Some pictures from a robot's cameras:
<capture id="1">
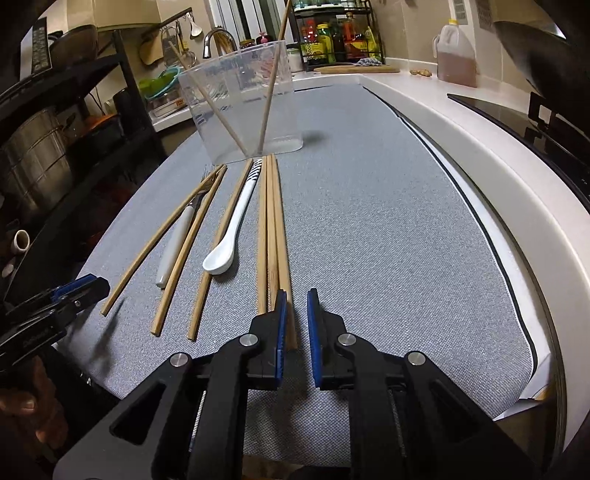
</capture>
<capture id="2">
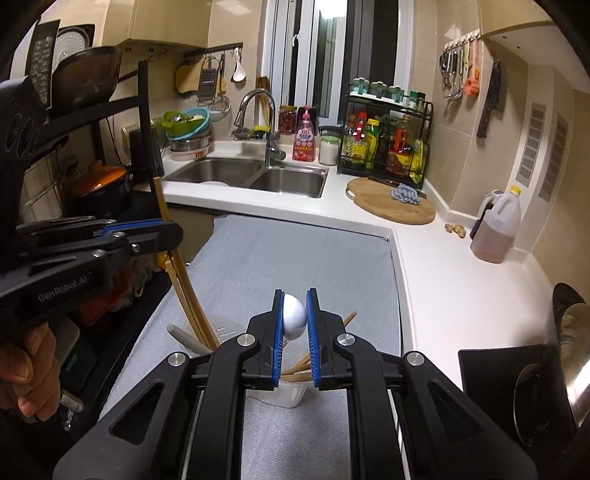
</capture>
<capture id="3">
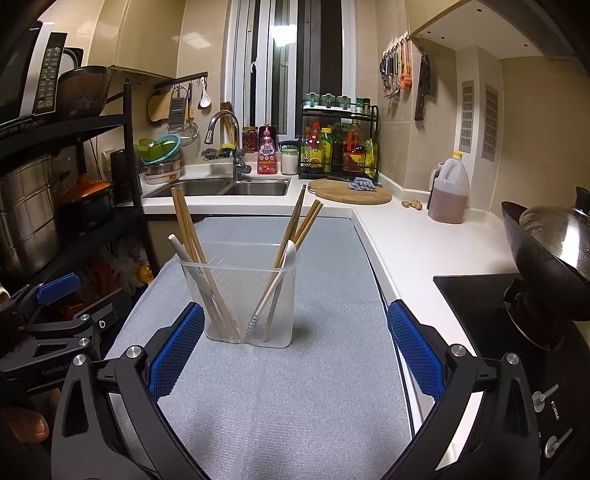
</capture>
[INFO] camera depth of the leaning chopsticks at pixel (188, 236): 11.0 in
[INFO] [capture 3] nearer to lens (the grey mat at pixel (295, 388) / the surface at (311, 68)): the grey mat at pixel (295, 388)
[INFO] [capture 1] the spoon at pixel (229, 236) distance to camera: 7.1 in
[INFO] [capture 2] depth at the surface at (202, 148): 42.6 in
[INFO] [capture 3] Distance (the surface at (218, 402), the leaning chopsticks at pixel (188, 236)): 8.9 in
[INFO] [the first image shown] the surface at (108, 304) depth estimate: 6.1 in
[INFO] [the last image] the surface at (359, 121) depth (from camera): 41.0 in
